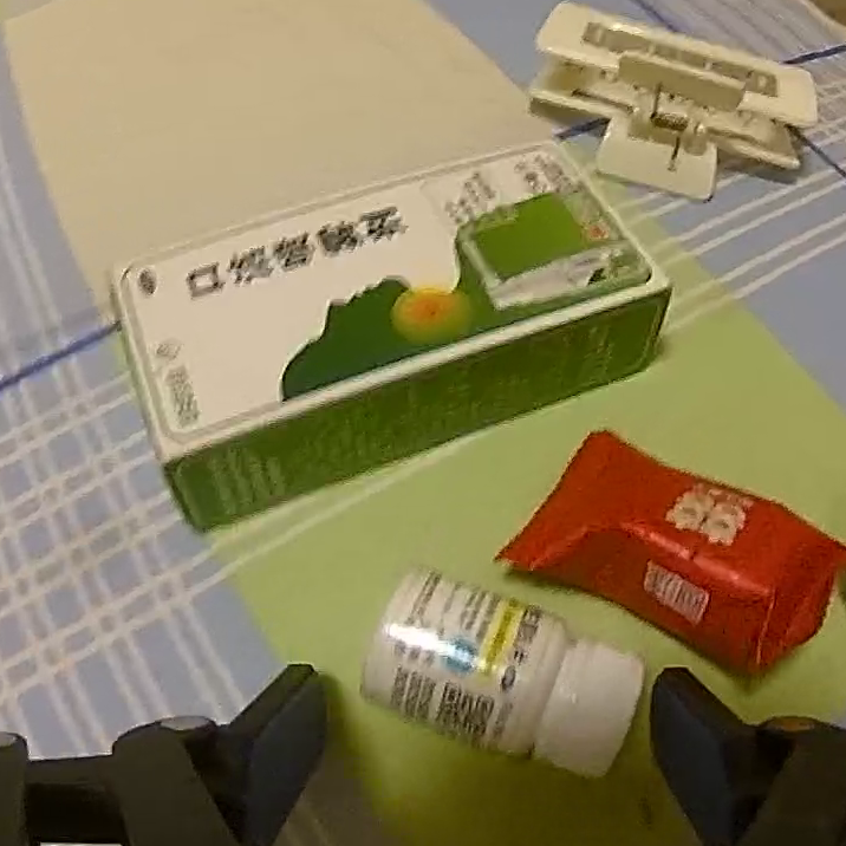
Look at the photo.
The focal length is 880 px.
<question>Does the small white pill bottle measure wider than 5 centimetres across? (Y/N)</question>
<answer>N.</answer>
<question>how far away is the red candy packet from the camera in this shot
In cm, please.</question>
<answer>15.1 centimetres.</answer>
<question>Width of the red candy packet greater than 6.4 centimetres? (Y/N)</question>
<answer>N.</answer>
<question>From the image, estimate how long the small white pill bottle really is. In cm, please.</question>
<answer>4.5 centimetres.</answer>
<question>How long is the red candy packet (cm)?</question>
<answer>5.8 centimetres.</answer>
